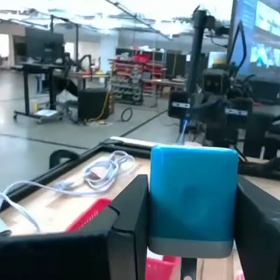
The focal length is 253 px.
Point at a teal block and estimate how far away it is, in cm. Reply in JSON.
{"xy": [194, 197], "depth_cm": 8.6}
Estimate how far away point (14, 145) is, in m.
3.058
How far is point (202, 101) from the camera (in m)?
0.518
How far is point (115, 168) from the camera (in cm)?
62.8
